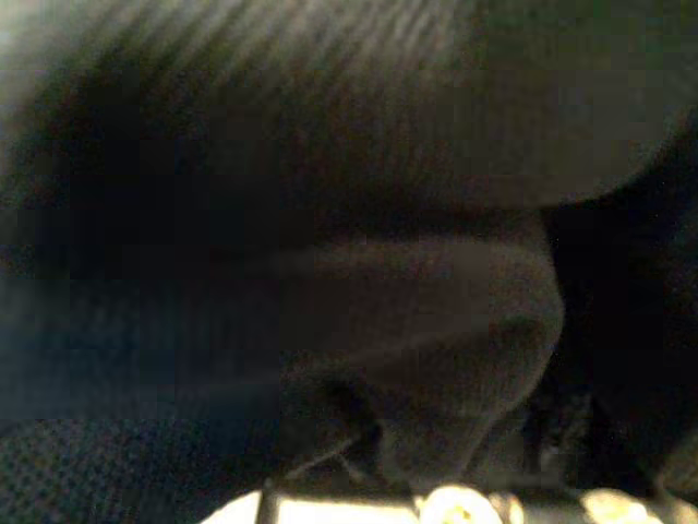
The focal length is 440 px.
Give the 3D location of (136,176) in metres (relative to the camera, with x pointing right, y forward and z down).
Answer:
(-0.030, 0.065, -0.011)

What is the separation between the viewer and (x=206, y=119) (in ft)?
0.21

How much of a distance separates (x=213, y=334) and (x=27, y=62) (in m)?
0.04

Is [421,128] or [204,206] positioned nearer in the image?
[421,128]

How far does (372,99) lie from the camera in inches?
2.66

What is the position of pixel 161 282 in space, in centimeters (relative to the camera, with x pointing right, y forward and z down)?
(-2.6, 6.5, 0.4)

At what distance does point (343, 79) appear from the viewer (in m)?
0.07

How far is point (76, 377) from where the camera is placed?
0.06 meters

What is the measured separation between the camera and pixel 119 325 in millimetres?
63

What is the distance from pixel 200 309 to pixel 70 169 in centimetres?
2.5

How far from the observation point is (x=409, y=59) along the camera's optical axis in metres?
0.07

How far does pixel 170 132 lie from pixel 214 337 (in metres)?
0.03

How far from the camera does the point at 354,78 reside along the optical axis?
2.64 inches

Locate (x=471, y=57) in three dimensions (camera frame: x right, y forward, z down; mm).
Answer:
(21, 69, -31)

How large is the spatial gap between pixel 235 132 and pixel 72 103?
21mm

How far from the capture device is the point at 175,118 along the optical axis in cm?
6.2

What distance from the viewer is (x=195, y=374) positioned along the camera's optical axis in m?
0.07
